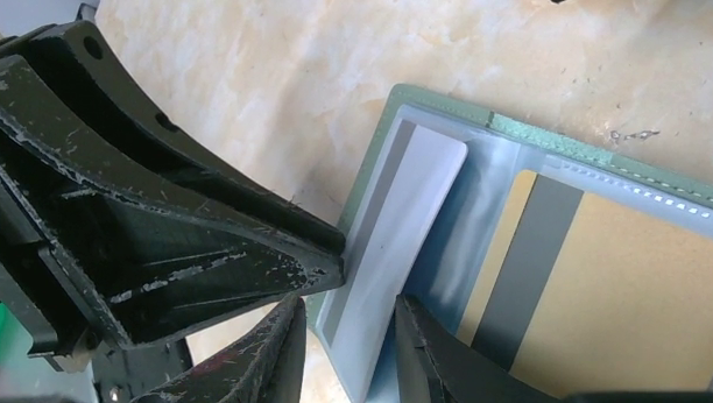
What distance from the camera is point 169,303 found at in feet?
0.60

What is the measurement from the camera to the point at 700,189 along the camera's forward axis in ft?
0.38

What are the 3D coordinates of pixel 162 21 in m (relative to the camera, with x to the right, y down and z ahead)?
(-0.147, -0.136, 0.392)

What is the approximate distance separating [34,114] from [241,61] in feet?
0.53

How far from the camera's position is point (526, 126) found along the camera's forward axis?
150 mm

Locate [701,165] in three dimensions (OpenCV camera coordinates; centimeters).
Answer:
(8.1, -0.8, 11.7)

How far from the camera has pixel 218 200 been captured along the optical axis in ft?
0.59

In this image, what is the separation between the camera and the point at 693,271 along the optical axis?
10.6 cm

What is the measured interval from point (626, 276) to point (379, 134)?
0.10 m

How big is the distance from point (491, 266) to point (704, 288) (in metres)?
0.05

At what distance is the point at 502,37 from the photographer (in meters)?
0.16

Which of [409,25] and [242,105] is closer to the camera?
[409,25]

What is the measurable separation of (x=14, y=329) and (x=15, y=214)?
0.53 meters

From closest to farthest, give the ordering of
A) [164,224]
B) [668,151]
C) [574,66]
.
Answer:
[668,151], [574,66], [164,224]

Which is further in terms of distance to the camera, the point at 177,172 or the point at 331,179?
the point at 331,179

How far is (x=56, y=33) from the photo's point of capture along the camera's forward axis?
0.16m

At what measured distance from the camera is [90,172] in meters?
0.14
